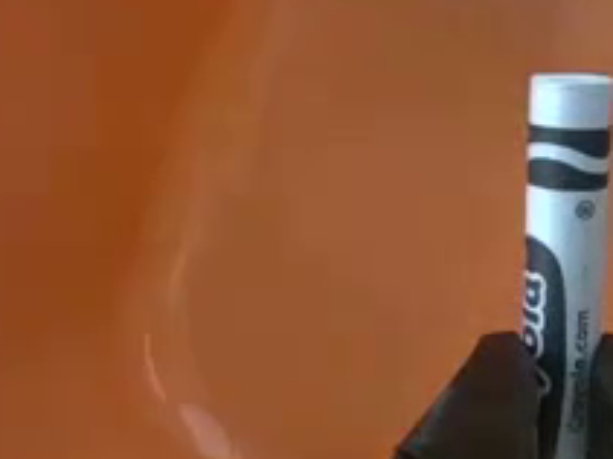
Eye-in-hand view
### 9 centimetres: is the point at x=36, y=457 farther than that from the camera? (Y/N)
Y.

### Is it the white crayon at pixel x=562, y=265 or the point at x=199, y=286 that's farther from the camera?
The point at x=199, y=286.

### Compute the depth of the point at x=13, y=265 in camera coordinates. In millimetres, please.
195 millimetres.

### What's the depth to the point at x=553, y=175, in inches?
3.7 inches.

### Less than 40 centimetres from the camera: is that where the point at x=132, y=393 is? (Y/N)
Y.

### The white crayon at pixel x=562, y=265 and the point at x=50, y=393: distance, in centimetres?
14.1 centimetres.

